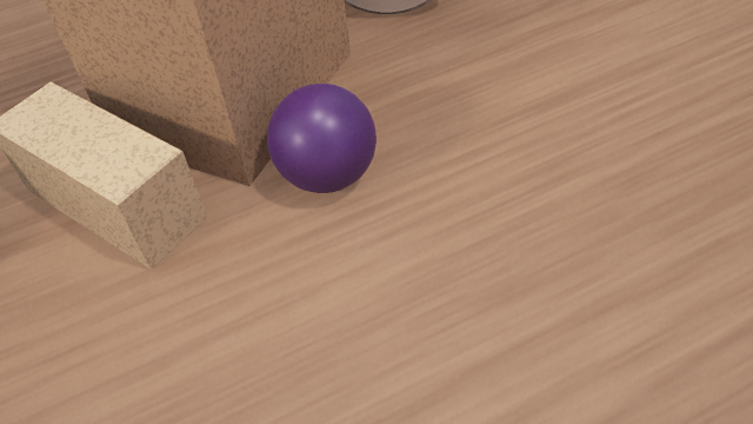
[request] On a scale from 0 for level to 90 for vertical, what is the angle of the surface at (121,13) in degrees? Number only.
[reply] 90
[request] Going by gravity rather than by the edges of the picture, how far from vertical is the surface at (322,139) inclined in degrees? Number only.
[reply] 41
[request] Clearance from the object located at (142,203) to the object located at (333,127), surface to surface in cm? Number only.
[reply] 3
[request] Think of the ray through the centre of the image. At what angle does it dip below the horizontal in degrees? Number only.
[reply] 49
